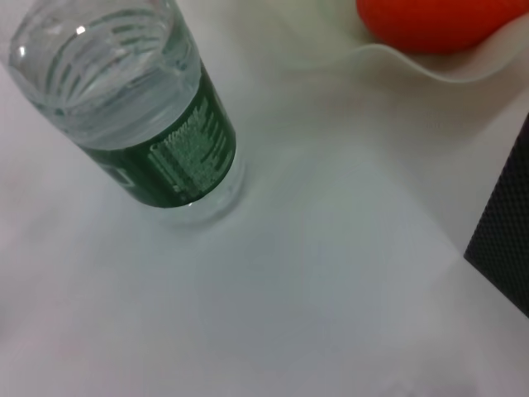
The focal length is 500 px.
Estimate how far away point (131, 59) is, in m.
0.163
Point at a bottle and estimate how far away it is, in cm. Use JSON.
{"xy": [111, 69], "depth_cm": 16.2}
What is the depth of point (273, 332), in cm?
22.3
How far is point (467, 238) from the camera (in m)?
0.225
